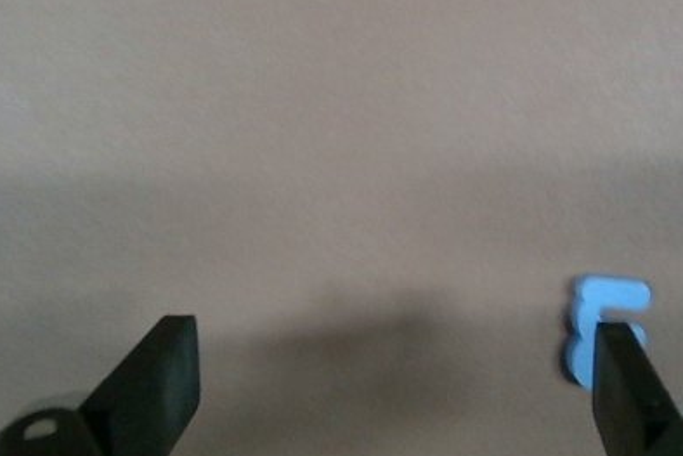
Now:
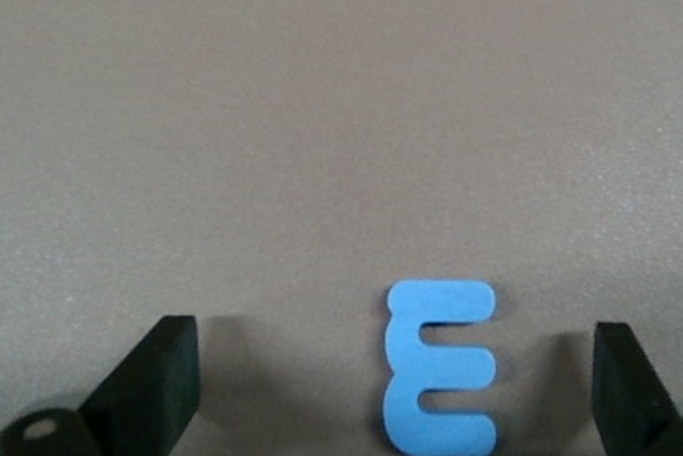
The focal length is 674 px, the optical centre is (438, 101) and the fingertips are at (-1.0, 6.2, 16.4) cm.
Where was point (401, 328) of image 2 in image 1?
[588, 310]
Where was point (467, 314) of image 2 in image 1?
[630, 304]
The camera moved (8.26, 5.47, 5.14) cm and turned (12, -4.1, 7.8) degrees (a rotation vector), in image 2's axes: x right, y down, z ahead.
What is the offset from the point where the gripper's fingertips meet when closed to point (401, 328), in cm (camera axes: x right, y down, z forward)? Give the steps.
In image 1: (588, 310)
Lens distortion: small
Without the rotation = (588, 310) rotated by (-12, 4.1, -7.8) degrees = (697, 455)
Disparity in x = 697 - 401 = 296 px
Pixels from centre = 697 - 438 = 259 px
Depth = (focal length * move right - pixels from centre * move ahead) / disparity = (674 * 8.26 - 259 * 5.14) / 296 = (5567.24 - 1331.26) / 296 = 4235.98 / 296 = 14.3 cm
Right of the camera = (x - centre x) * depth / focal length = (401 - 438) * 14.3 / 674 = -0.8 cm
Down from the camera = (y - centre y) * depth / focal length = (328 - 101) * 14.3 / 674 = 4.8 cm
Offset = (right, down, depth) - fingertips = (-0.8, 4.8, 14.3) - (-1.0, 6.2, 16.4) = (0.2, -1.4, -2.1) cm
Would closing now pinch that exact spot? maybe
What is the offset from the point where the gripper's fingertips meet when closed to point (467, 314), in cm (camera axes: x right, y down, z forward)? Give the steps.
In image 1: (630, 304)
Lens distortion: small
Without the rotation = (630, 304) rotated by (-12, 4.1, -7.8) degrees = (743, 442)
Disparity in x = 743 - 467 = 276 px
Pixels from centre = 743 - 438 = 305 px
Depth = (focal length * move right - pixels from centre * move ahead) / disparity = (674 * 8.26 - 305 * 5.14) / 276 = (5567.24 - 1567.7) / 276 = 3999.54 / 276 = 14.5 cm
Right of the camera = (x - centre x) * depth / focal length = (467 - 438) * 14.5 / 674 = 0.6 cm
Down from the camera = (y - centre y) * depth / focal length = (314 - 101) * 14.5 / 674 = 4.6 cm
Offset = (right, down, depth) - fingertips = (0.6, 4.6, 14.5) - (-1.0, 6.2, 16.4) = (1.6, -1.6, -1.9) cm
Would closing now pinch that exact spot? maybe
